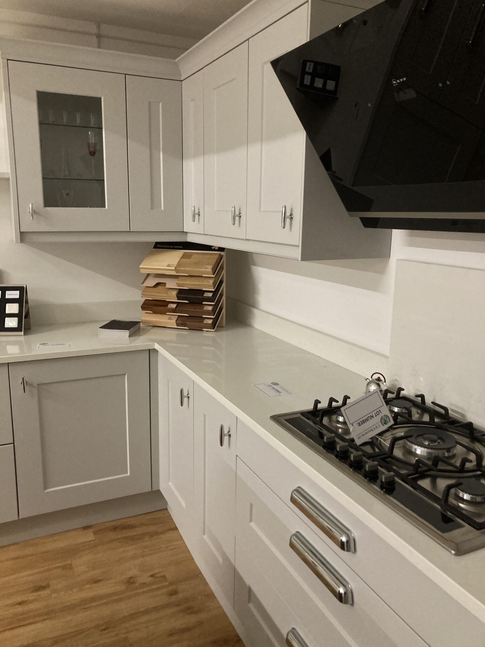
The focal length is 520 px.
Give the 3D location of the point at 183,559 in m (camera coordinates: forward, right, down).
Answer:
(2.21, -0.25, 1.00)

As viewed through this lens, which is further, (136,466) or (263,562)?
(136,466)

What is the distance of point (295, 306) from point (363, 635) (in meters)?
1.42

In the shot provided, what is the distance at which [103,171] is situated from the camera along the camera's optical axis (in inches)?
92.9

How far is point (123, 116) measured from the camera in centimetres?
235

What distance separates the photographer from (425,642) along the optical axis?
0.87m

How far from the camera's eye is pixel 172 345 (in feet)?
7.45

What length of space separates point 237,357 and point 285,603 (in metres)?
0.94

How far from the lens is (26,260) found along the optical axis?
2.63 m

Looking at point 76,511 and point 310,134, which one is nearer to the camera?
point 310,134

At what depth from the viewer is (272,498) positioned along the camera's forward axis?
1.38 metres

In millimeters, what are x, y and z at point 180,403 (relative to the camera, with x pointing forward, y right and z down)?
(2098, -251, 323)

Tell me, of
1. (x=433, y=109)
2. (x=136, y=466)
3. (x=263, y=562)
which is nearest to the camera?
(x=433, y=109)

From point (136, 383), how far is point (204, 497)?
2.15 feet

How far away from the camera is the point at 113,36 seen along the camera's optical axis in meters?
2.56

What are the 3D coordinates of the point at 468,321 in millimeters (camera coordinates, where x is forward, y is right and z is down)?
(1394, 606, -4)

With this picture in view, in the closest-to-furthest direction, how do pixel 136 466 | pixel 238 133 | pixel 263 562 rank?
1. pixel 263 562
2. pixel 238 133
3. pixel 136 466

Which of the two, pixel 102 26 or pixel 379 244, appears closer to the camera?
pixel 379 244

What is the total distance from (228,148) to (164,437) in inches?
50.4

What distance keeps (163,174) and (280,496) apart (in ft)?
5.52

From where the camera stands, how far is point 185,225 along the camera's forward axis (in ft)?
8.37

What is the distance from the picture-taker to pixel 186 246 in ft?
8.70

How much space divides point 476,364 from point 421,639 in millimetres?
726
